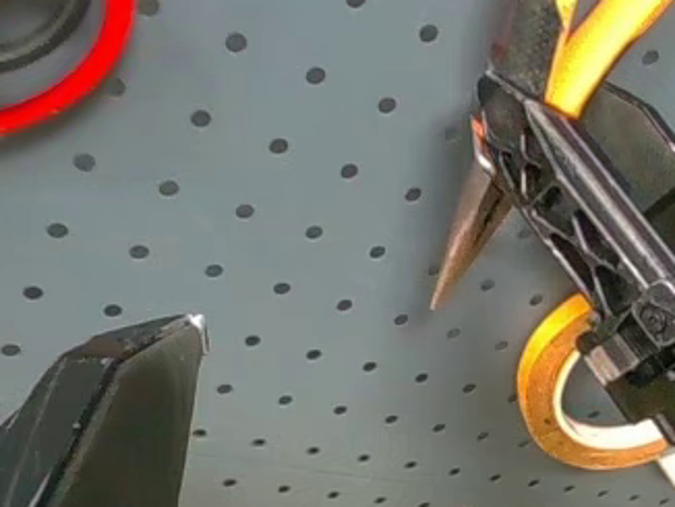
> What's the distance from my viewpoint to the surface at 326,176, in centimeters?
25.0 cm
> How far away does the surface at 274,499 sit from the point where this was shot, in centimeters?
33.7 cm
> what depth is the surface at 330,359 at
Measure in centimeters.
29.6 cm
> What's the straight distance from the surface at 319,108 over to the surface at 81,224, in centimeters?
7.6 cm
